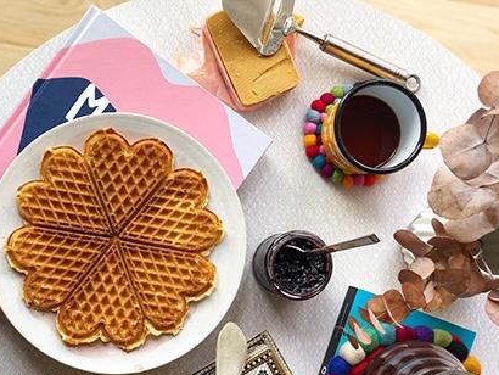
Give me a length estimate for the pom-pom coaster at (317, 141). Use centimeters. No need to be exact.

around 9 cm

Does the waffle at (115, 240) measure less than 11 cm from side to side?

nope

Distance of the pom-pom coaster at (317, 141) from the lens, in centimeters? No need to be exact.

around 117 cm

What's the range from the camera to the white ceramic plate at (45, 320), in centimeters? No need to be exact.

around 111 cm

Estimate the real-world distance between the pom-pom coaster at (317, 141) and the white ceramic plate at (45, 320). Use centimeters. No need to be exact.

around 31 cm

